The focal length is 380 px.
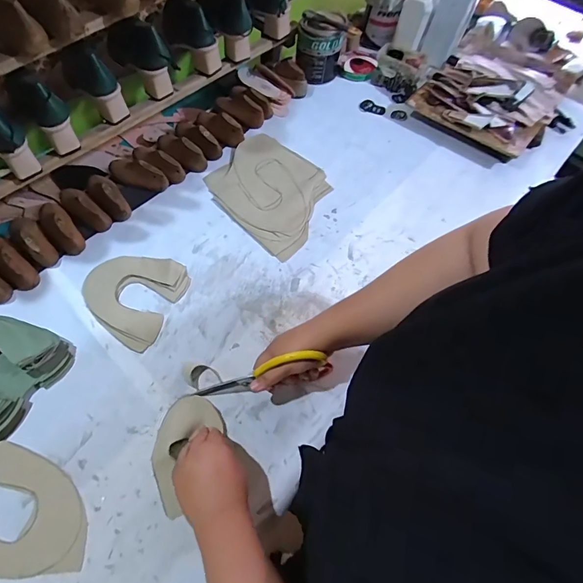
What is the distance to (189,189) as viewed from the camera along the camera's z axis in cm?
78.0

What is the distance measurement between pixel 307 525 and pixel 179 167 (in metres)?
0.646

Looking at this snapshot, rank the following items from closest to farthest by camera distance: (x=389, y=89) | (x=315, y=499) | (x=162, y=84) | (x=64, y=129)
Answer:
(x=315, y=499) → (x=64, y=129) → (x=162, y=84) → (x=389, y=89)

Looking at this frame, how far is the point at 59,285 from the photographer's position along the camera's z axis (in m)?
0.657

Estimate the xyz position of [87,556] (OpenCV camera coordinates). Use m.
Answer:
(-0.270, 0.343, 0.504)

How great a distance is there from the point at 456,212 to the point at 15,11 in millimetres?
810

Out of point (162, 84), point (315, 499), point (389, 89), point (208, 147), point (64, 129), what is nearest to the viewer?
point (315, 499)

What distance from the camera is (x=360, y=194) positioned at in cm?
80.9

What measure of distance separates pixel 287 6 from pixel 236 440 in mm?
884

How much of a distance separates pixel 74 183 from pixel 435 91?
0.908 meters

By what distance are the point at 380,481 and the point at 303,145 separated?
0.661m

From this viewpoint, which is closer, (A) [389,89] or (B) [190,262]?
(B) [190,262]

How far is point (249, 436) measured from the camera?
589mm

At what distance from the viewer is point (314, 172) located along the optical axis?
32.26 inches

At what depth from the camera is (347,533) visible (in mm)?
515

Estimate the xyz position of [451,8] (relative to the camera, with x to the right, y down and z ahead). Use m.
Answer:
(0.375, -0.679, 0.914)

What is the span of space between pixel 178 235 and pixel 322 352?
1.225ft

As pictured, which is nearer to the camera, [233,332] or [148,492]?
[148,492]

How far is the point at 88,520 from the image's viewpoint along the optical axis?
520 millimetres

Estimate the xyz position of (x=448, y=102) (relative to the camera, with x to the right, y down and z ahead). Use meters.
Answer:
(0.341, -0.427, 0.872)

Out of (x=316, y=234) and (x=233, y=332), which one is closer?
(x=233, y=332)

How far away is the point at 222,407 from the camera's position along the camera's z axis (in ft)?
1.968

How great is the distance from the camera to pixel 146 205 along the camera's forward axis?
0.744 meters
